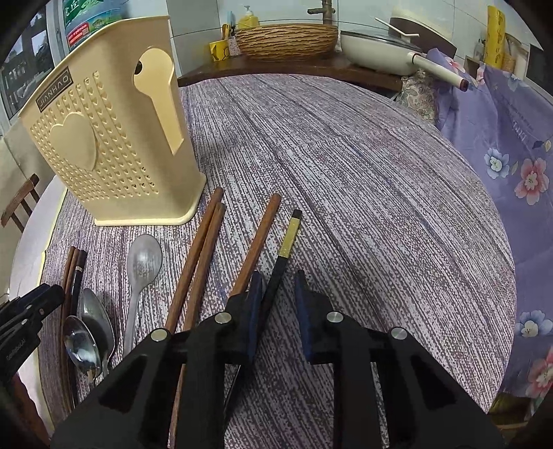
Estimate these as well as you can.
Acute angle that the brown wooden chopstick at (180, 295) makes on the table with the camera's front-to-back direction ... 13 degrees
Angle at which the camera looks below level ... 53 degrees
